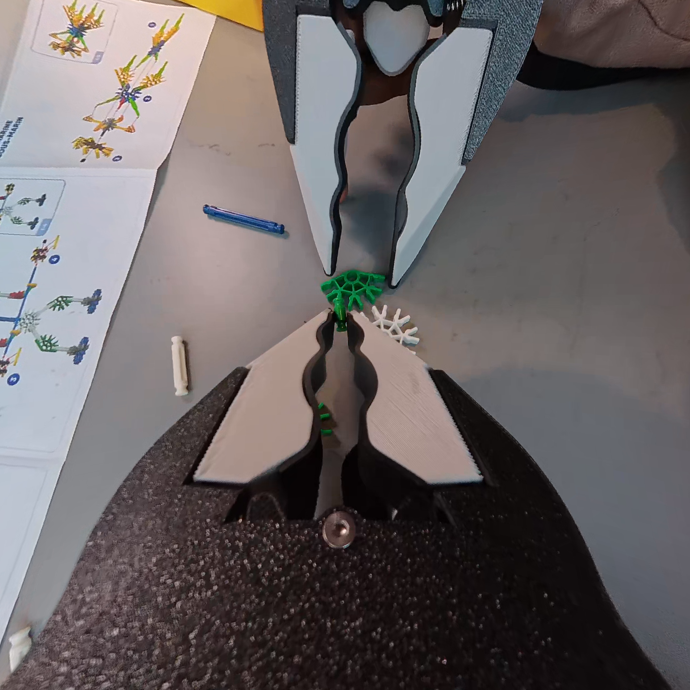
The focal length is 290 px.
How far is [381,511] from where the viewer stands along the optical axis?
0.14 meters

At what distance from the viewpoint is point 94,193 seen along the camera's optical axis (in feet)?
0.66

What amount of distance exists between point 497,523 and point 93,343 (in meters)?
0.21

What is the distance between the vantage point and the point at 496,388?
6.11 inches

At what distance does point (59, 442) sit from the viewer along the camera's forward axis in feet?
0.51

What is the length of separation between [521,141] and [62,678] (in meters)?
0.29

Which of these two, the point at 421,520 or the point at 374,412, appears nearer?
the point at 421,520

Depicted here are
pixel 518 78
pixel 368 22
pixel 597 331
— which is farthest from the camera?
pixel 518 78

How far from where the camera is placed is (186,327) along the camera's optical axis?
171 mm

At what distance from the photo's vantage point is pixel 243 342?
0.550 feet

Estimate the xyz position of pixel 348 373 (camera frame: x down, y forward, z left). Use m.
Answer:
(0.016, 0.160, -0.002)

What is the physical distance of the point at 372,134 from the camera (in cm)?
21.0

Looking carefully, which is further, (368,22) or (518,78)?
(518,78)

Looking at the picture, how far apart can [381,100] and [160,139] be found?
16.6cm

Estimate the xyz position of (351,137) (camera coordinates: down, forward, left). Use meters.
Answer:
(-0.149, 0.210, -0.005)

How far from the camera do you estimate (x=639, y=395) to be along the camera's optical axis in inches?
5.95

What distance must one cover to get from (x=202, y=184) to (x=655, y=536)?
31.8 centimetres

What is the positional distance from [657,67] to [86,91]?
43.3 centimetres

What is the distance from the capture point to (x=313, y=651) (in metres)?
0.04

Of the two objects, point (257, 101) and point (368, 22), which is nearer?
point (368, 22)

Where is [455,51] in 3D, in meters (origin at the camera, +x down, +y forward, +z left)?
(-0.108, 0.107, -0.041)

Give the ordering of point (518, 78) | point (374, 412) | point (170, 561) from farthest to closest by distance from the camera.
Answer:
point (518, 78) → point (374, 412) → point (170, 561)

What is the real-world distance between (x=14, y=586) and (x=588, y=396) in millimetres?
293
